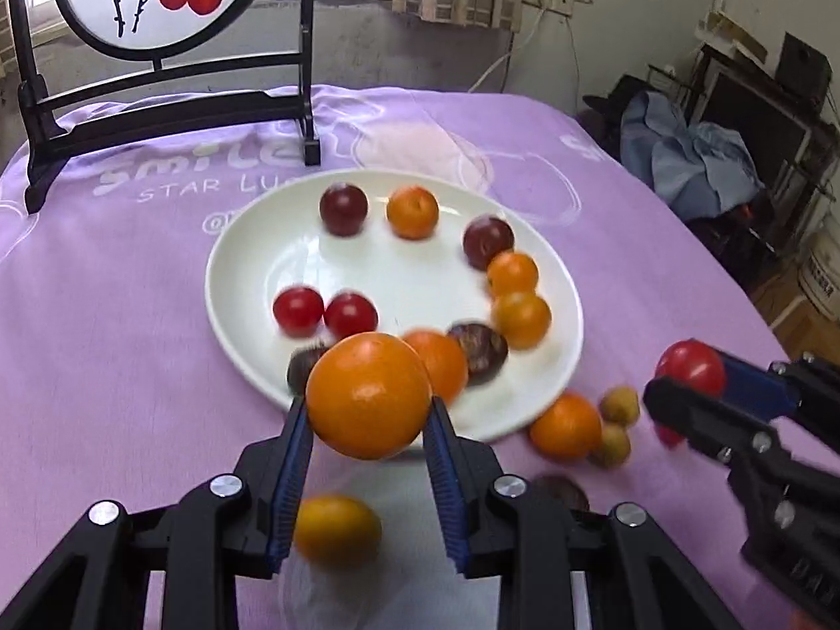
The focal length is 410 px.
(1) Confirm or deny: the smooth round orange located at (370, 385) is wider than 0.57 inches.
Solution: yes
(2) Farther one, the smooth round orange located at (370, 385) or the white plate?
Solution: the white plate
